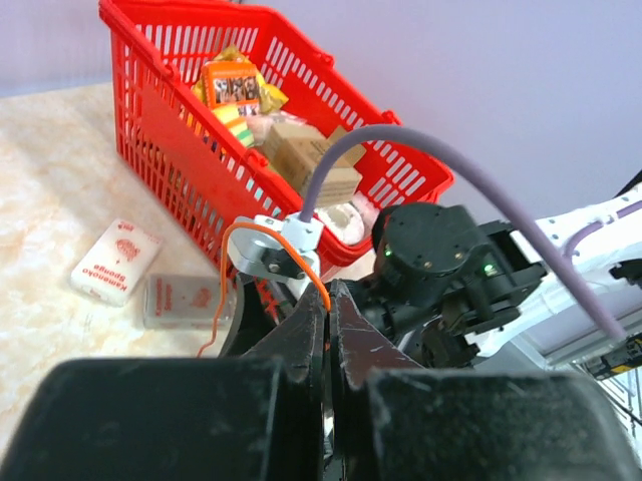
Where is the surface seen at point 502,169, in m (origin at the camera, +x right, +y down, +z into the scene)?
(0.321, -0.130, 0.713)

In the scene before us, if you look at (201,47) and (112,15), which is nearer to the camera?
(112,15)

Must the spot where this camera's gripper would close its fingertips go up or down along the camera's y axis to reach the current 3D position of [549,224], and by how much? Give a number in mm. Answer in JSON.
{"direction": "up", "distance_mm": 34}

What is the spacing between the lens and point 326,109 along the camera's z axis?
682 mm

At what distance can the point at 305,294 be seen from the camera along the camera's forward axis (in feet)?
0.427

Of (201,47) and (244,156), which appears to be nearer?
(244,156)

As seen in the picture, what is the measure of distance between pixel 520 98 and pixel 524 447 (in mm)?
735

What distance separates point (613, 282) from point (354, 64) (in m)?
0.588

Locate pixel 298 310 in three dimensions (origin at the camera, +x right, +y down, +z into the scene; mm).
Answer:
(-8, 20, 112)

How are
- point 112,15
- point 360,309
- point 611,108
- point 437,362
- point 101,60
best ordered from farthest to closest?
1. point 101,60
2. point 611,108
3. point 437,362
4. point 112,15
5. point 360,309

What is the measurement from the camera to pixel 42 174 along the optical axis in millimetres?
554

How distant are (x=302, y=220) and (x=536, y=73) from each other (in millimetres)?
565

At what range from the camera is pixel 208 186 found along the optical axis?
0.501 metres

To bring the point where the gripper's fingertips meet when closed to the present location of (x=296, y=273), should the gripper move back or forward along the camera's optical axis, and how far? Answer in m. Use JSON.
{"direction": "forward", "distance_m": 0.098}

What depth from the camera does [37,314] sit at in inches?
17.49

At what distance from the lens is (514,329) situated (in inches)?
19.30

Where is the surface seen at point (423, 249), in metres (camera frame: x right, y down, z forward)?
(0.062, 0.005, 0.249)

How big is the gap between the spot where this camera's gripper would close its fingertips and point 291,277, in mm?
102

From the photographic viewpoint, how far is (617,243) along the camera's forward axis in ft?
1.137

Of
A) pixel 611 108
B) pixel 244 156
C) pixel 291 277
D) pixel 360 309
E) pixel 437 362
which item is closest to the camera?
pixel 291 277

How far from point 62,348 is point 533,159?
747mm

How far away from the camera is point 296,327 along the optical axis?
0.098m

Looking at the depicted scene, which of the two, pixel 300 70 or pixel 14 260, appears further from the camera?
pixel 300 70

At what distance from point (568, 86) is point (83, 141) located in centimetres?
77.1

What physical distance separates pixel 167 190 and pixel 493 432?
2.000 ft

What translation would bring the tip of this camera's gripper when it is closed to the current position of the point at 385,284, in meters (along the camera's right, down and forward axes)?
(0.041, 0.011, 0.126)

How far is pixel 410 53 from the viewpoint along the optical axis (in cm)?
71.1
